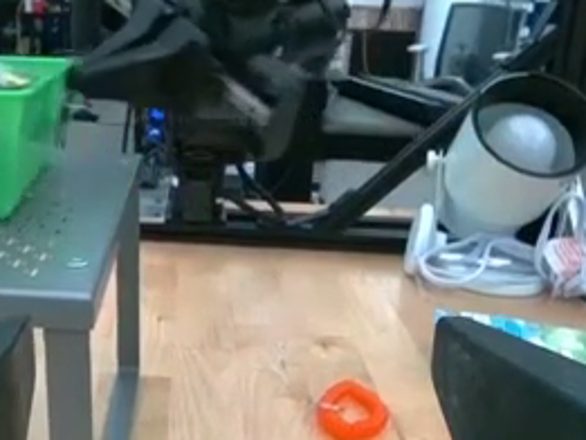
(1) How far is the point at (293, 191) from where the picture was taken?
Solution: ~115 cm
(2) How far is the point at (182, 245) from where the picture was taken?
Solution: ~75 cm
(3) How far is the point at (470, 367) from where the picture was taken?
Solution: ~10 cm
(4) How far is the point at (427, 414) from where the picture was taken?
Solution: ~49 cm
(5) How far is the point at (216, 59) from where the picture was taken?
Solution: ~43 cm
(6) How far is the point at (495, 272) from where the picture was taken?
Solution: ~72 cm
